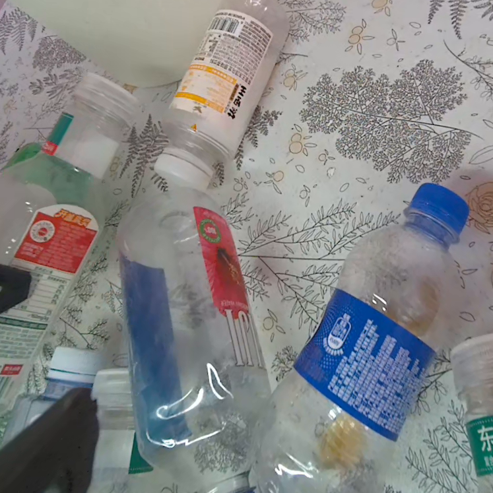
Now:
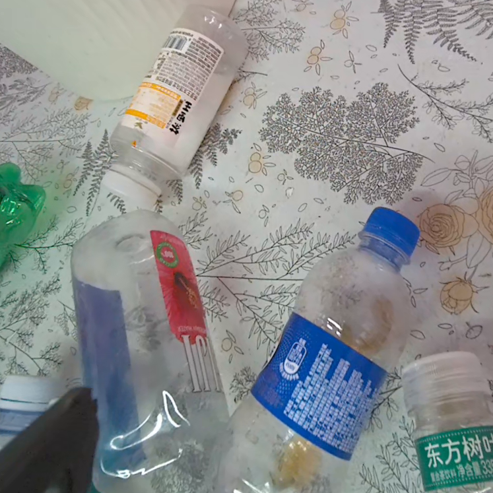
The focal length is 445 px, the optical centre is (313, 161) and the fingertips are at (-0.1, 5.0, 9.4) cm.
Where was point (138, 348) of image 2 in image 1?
[181, 325]
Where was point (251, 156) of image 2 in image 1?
[291, 136]
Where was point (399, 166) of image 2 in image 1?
[446, 144]
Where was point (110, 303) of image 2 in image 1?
[154, 280]
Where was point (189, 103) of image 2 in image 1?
[244, 88]
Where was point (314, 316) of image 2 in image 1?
[358, 292]
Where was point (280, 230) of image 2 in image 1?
[322, 210]
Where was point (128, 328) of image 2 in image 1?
[172, 305]
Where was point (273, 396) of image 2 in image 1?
[317, 371]
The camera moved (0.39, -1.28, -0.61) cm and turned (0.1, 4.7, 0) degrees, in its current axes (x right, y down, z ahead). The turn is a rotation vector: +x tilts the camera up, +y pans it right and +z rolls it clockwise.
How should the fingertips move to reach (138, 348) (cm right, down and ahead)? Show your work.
Match in image 1: (181, 325)
Lens distortion: small, but non-square pixels can throw off triangulation
Depth ≈ 23.7 cm
Right of the camera ≈ -9.4 cm
Down from the camera ≈ 9.3 cm
From the fingertips = (right, down, depth) - fingertips = (-9.4, 9.3, 23.7) - (-0.1, 5.0, 9.4) = (-9.3, 4.3, 14.3) cm
Would closing now pinch that exact spot? no
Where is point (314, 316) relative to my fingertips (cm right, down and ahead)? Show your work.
Match in image 1: (358, 292)
Lens distortion: small, but non-square pixels can throw off triangulation
Depth ≈ 22.5 cm
Right of the camera ≈ 0.0 cm
Down from the camera ≈ 7.3 cm
From the fingertips = (right, down, depth) - fingertips = (0.0, 7.3, 22.5) - (-0.1, 5.0, 9.4) = (0.1, 2.3, 13.1) cm
Would closing now pinch that exact spot? no
